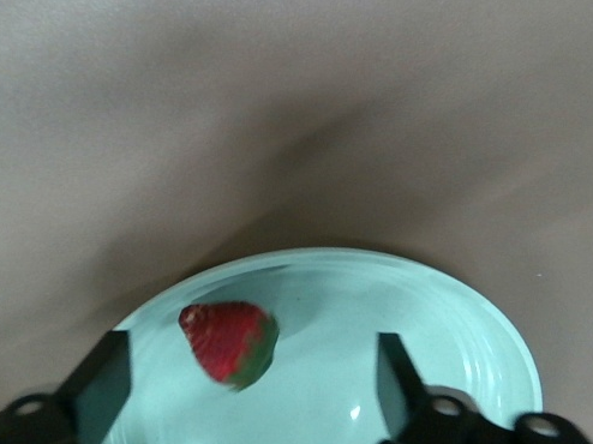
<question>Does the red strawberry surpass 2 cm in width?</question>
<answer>yes</answer>
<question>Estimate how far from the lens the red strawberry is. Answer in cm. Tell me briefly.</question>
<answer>It's 17 cm away.</answer>
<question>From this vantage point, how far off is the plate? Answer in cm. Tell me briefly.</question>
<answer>About 18 cm from the camera.</answer>
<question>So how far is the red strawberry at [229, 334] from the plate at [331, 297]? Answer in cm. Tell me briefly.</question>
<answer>Best guess: 4 cm.</answer>
